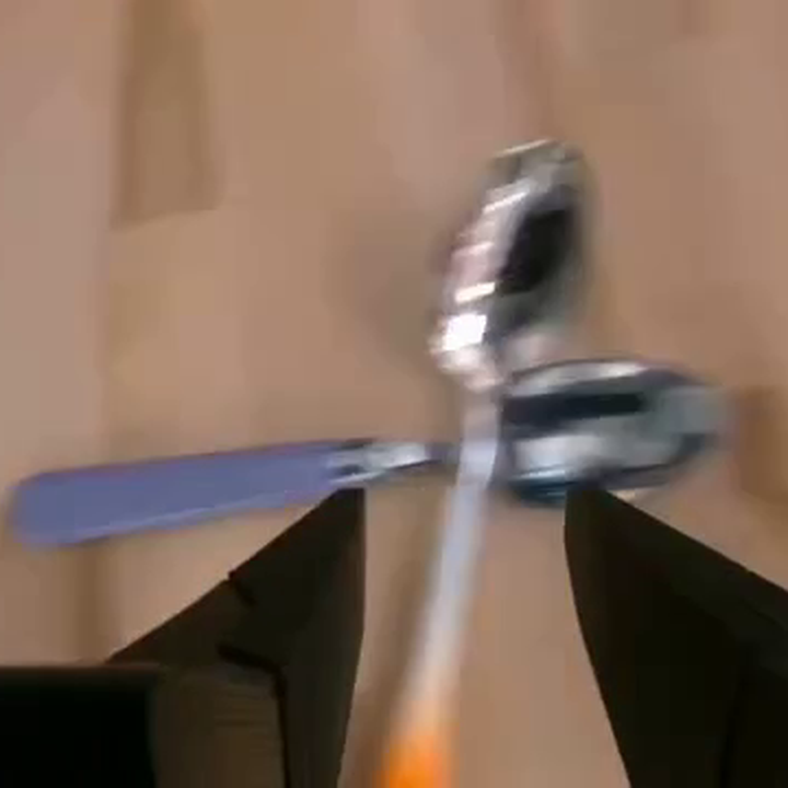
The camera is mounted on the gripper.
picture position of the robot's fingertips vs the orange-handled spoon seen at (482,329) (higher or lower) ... lower
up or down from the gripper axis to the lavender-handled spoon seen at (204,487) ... down
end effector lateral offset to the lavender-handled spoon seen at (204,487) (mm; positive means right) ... -58
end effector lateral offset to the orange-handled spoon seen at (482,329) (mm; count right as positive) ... 7
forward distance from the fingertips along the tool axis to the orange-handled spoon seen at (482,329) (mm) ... 61
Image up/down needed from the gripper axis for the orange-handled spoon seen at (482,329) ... up
